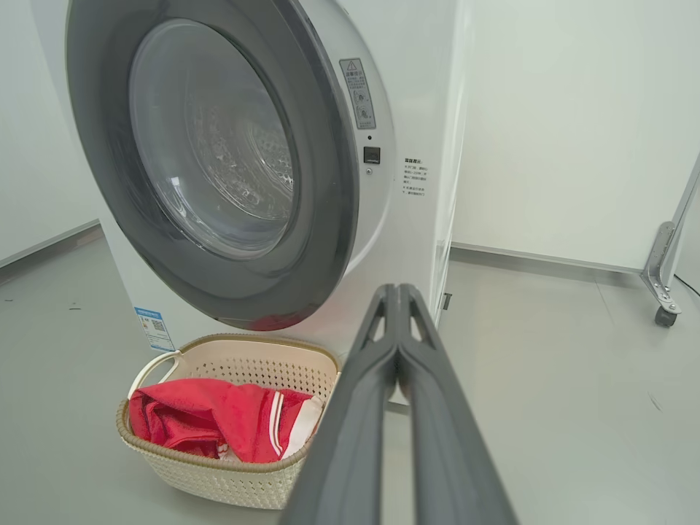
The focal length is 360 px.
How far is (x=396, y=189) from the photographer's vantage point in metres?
0.428

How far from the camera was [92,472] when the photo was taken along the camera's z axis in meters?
0.556

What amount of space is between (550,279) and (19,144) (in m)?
1.539

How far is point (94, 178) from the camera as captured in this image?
0.553 metres

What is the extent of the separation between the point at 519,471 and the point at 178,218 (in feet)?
2.117

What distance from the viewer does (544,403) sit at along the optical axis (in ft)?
2.087

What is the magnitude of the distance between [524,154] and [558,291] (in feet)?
1.299

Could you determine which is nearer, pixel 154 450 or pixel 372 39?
pixel 372 39

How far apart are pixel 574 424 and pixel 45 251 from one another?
1.572 meters

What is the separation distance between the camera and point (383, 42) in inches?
14.09

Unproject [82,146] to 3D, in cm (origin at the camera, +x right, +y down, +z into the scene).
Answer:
(-38.5, -16.7, 53.9)

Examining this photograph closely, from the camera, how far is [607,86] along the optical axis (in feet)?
2.443

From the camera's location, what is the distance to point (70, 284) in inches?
41.43

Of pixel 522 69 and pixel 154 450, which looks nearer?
pixel 154 450

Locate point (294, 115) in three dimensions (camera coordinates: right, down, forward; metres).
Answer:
(-0.052, -0.141, 0.348)

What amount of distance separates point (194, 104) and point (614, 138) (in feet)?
2.916

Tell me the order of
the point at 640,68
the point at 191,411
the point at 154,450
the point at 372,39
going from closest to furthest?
the point at 372,39
the point at 154,450
the point at 191,411
the point at 640,68

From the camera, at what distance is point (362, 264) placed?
19.51 inches

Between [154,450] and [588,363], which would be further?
[588,363]

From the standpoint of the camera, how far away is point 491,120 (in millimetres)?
867

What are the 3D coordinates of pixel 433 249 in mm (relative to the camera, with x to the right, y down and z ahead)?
(107, -16, 452)

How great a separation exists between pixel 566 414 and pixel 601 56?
0.752m

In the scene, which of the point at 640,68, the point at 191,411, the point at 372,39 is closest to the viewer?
the point at 372,39
